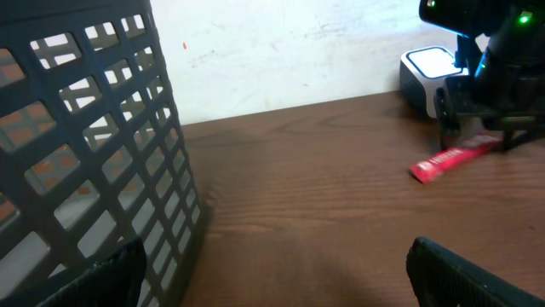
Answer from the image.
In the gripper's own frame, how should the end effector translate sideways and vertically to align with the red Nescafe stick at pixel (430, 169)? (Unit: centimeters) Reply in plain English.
The sideways and vertical offset from the gripper's axis to the red Nescafe stick at pixel (430, 169) is 19.2 cm right and 9.3 cm down.
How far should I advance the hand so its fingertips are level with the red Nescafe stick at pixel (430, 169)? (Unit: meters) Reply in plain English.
The red Nescafe stick at pixel (430, 169) lies ahead of the gripper tips, along the gripper axis, by 0.224 m.
